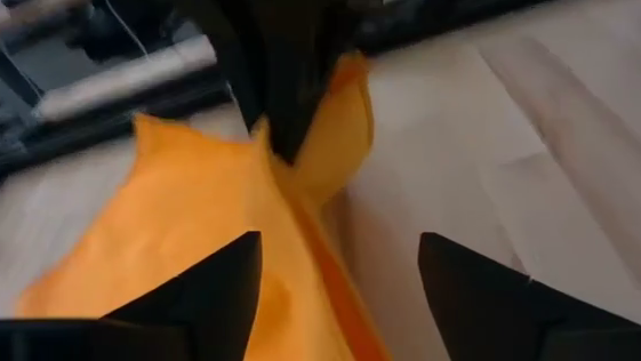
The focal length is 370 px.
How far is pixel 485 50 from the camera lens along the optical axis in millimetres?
318

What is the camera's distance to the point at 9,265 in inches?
12.47

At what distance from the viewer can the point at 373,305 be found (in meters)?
0.200

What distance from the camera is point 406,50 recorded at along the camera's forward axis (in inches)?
13.93

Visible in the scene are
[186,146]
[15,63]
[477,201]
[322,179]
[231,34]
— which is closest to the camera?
[231,34]

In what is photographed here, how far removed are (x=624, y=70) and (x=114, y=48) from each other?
238.9 cm

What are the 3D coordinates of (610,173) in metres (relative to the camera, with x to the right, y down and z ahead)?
(0.165, -0.004, 0.211)

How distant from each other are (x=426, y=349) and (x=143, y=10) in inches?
93.67

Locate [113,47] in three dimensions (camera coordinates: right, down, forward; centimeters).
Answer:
(-117.5, -75.5, 208.1)

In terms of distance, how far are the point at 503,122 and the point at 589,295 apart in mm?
127

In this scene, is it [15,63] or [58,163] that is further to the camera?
[15,63]

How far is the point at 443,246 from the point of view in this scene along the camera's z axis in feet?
0.307

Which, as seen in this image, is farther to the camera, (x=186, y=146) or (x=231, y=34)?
(x=186, y=146)

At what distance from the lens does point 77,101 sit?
1.650 feet

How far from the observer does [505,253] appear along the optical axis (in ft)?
0.649

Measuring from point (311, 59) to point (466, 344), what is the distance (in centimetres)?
10.8

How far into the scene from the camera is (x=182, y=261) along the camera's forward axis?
0.260 meters

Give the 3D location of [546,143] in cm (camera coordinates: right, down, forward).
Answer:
(14.4, -2.4, 23.7)

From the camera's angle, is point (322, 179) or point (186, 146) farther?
point (186, 146)

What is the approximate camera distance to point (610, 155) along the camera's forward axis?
0.218 meters

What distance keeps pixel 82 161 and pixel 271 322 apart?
1.048ft

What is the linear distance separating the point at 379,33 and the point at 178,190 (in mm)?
234

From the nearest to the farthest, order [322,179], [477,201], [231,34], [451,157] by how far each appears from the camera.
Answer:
1. [231,34]
2. [322,179]
3. [477,201]
4. [451,157]
